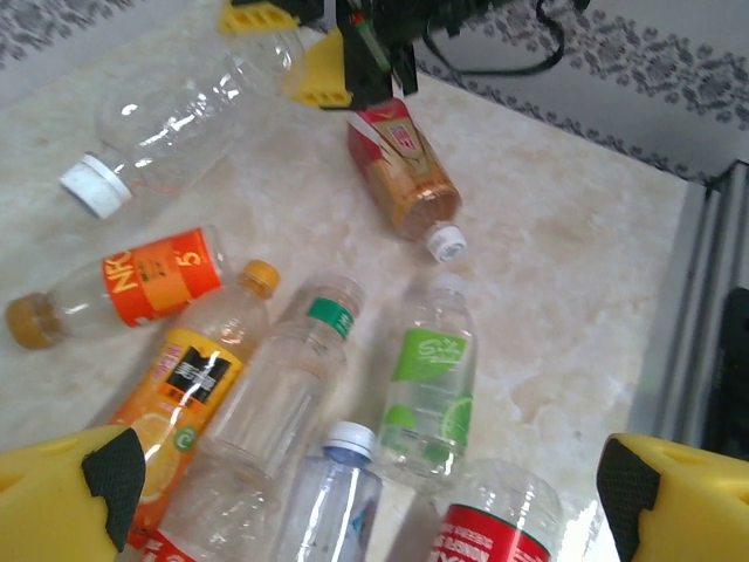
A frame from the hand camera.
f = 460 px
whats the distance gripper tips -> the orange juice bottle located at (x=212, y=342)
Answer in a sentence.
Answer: Measured at the fingertips, my distance to the orange juice bottle located at (x=212, y=342) is 23.4 centimeters.
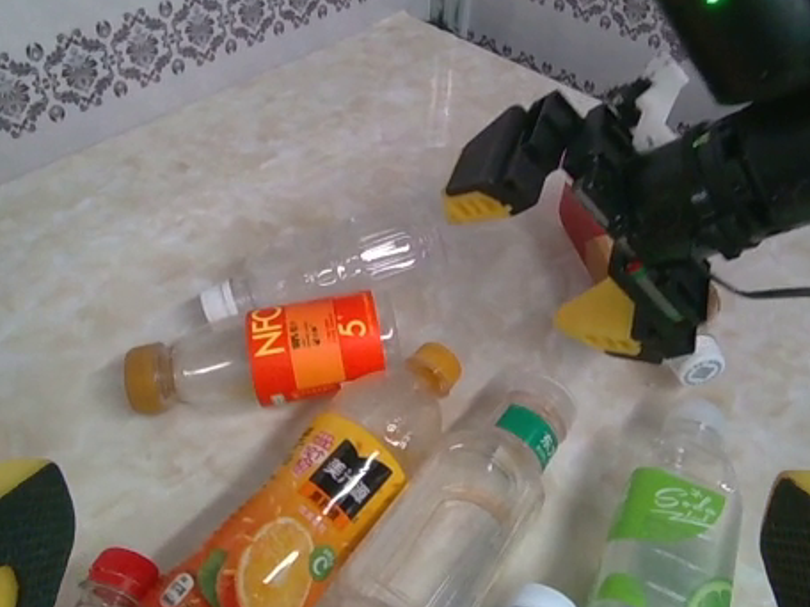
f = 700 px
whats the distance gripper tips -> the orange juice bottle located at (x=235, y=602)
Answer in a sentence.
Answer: Measured at the fingertips, my distance to the orange juice bottle located at (x=235, y=602) is 23.8 centimeters.
